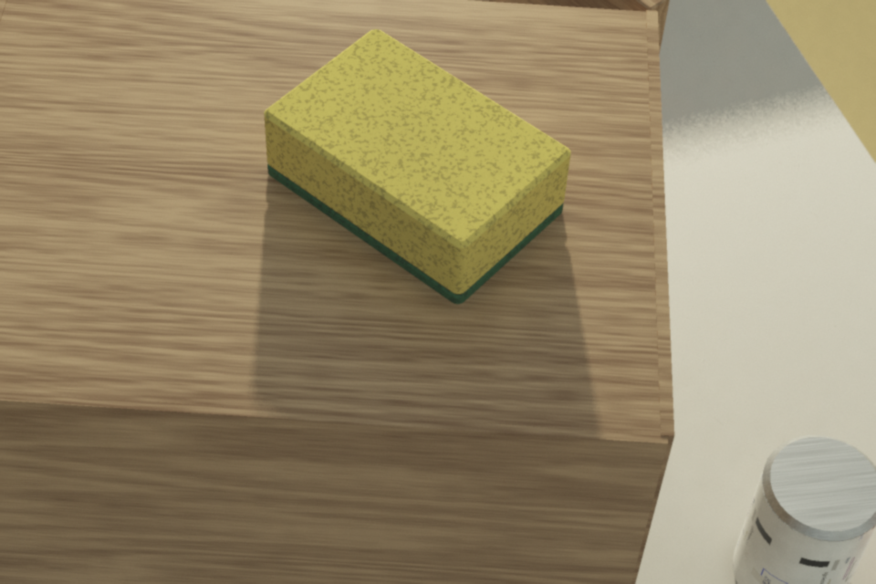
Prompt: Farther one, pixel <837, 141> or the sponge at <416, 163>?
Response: Pixel <837, 141>

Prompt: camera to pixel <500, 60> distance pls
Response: 78.6 centimetres

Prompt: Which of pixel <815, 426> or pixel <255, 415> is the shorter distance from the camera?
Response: Pixel <255, 415>

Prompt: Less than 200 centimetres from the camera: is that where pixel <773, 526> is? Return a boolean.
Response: True

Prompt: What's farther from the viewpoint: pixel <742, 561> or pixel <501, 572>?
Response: Pixel <742, 561>

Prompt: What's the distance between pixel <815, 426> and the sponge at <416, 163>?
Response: 56.1 centimetres

